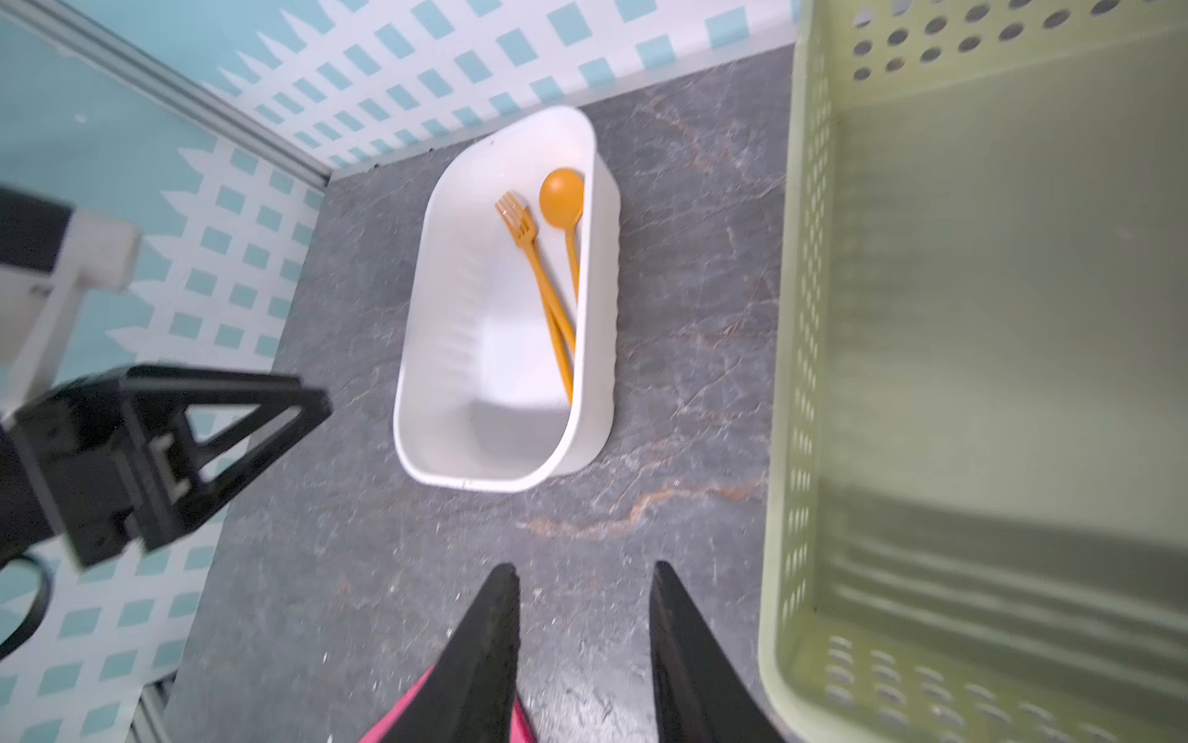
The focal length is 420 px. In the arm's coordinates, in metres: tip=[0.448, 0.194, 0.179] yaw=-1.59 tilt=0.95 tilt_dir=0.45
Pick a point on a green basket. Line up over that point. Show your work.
Green basket: pixel (975, 553)
Spot straight below the gripper: (737, 547)
Error right in the image: about 0.098 m
Error up in the image: about 0.000 m
Image right, in the arm's axes = (cos(yaw), sin(yaw)) = (cos(-1.59), sin(-1.59)) = (-0.019, -1.000)
Image up, in the arm's axes = (-sin(yaw), cos(yaw)) = (1.000, -0.019)
Move = error right * image right + error up * image up = 0.098 * (-0.019, -1.000) + 0.000 * (1.000, -0.019) = (-0.002, -0.098) m
New position = tip + move = (0.448, 0.194) + (-0.002, -0.098) = (0.446, 0.096) m
Length of the move = sqrt((-0.002)^2 + (-0.098)^2) = 0.098 m
Lined up before the move (within 0.02 m)? 0.098 >= 0.02, so no
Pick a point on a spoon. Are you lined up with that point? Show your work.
Spoon: pixel (563, 189)
Spot straight below the gripper: (737, 547)
Error right in the image: about -0.100 m
Error up in the image: about 0.247 m
Image right, in the arm's axes = (cos(yaw), sin(yaw)) = (cos(-1.59), sin(-1.59)) = (-0.019, -1.000)
Image up, in the arm's axes = (-sin(yaw), cos(yaw)) = (1.000, -0.019)
Move = error right * image right + error up * image up = -0.100 * (-0.019, -1.000) + 0.247 * (1.000, -0.019) = (0.249, 0.095) m
New position = tip + move = (0.448, 0.194) + (0.249, 0.095) = (0.697, 0.289) m
Length of the move = sqrt(0.249^2 + 0.095^2) = 0.267 m
Lined up (within 0.02 m)? 0.267 >= 0.02, so no
